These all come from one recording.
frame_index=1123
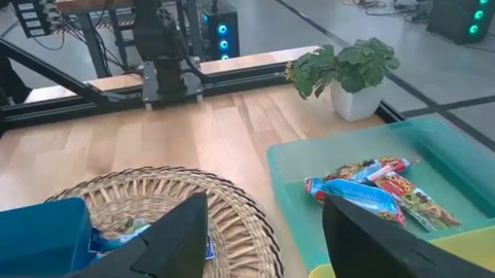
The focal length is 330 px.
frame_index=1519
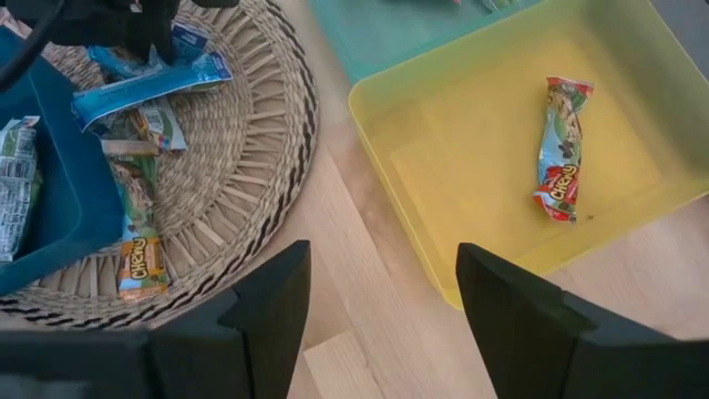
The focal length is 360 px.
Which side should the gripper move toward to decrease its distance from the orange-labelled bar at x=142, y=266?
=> left
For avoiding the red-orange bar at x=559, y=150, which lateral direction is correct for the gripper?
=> left
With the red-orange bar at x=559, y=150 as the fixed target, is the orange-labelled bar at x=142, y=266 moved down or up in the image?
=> up
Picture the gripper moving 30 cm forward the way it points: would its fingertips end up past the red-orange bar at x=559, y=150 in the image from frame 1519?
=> yep
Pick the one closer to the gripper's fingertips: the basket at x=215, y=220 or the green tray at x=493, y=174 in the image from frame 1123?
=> the basket
